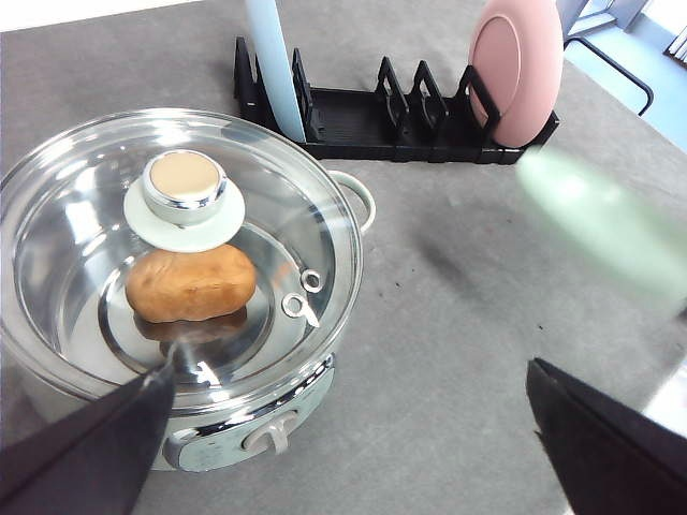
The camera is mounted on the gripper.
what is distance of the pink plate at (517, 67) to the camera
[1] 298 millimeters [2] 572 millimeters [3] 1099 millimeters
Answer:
2
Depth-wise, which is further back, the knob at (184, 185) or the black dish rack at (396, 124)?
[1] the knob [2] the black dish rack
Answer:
2
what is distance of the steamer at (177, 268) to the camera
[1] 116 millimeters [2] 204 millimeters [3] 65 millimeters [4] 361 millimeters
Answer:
4
